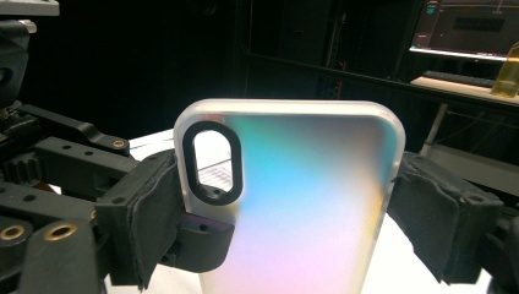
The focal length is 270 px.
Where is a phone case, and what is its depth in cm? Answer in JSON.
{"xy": [317, 150], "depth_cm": 8.1}
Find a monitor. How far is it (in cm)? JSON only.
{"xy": [468, 28], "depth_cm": 125.8}
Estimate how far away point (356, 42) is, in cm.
177.9
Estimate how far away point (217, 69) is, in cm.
131.1
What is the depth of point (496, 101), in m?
0.87
